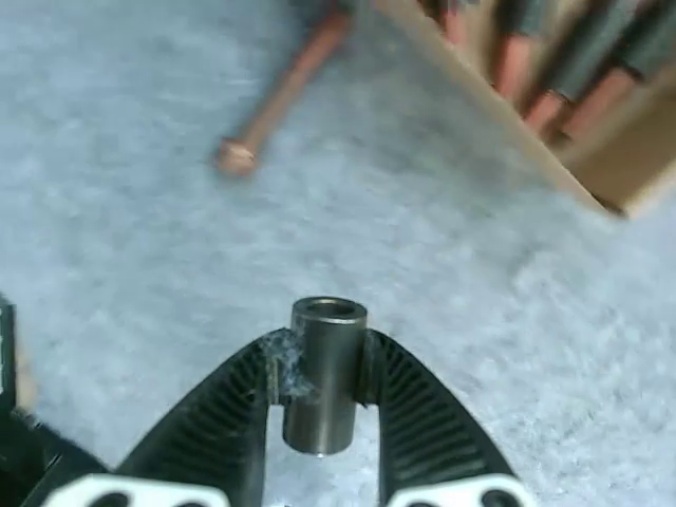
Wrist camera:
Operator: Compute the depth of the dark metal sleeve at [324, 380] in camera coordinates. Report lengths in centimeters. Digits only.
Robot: 11.1
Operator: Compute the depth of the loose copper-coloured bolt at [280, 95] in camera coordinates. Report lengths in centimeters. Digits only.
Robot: 18.7
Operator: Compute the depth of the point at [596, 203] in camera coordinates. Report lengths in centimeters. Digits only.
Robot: 16.8
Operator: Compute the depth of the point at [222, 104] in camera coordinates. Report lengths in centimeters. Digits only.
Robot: 19.7
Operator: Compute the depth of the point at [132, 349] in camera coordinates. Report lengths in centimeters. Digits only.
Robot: 23.4
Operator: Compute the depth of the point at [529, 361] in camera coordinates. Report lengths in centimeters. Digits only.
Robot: 23.6
